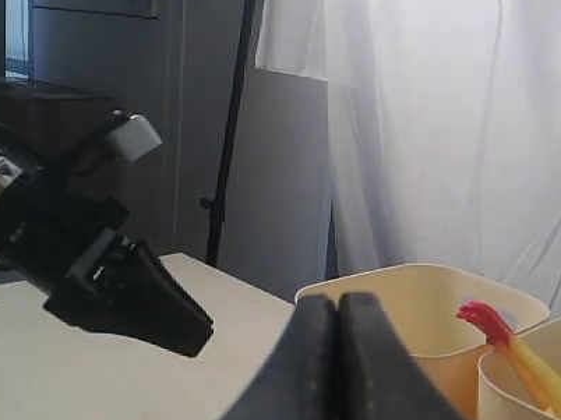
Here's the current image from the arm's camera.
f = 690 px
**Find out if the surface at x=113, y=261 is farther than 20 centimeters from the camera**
yes

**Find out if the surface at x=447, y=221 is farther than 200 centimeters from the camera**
no

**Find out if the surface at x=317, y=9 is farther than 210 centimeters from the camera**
no

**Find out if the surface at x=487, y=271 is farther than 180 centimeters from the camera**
no

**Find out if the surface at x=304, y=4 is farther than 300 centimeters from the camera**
no

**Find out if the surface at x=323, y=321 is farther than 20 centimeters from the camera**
no

